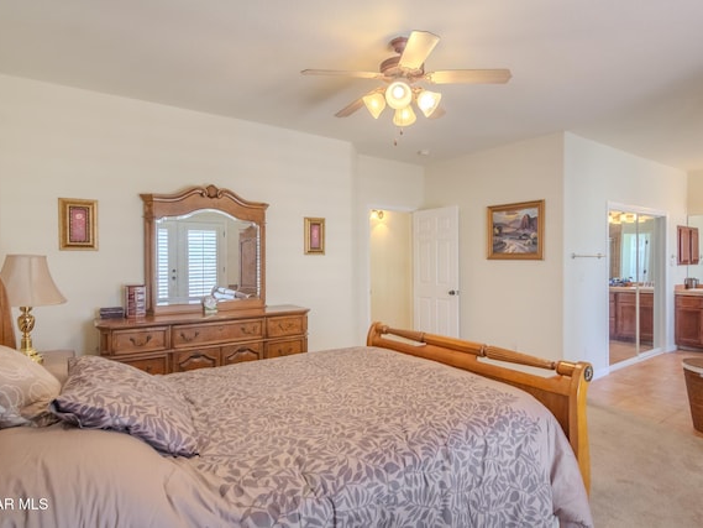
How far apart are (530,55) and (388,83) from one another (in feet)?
2.98

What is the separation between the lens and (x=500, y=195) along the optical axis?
15.2 feet

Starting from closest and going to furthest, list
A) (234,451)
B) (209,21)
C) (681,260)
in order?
(234,451), (209,21), (681,260)

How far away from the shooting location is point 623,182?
15.8 ft

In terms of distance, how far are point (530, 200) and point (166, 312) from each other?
3.78 m

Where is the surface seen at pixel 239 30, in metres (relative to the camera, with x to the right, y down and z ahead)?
(-0.64, -1.33, 2.29)

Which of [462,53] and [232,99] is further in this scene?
[232,99]

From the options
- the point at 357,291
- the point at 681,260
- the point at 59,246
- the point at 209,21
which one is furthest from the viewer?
the point at 681,260

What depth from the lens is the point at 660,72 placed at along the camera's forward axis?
274cm

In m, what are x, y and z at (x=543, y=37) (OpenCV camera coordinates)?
(1.12, -1.32, 2.32)

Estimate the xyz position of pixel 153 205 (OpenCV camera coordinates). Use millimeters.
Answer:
(-1635, -480, 3336)

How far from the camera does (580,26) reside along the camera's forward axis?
2.21 meters

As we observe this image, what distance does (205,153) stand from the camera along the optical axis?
12.0 feet

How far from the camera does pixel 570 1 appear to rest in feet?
6.53

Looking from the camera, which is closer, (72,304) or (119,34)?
(119,34)

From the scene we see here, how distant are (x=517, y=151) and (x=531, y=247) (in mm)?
1097

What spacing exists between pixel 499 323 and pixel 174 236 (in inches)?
141

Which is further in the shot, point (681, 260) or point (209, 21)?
point (681, 260)

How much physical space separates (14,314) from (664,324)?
287 inches

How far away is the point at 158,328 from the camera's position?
3.02m

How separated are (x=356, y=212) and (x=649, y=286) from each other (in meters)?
4.13

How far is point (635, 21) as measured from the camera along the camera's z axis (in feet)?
7.07

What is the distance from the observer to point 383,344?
9.38 feet
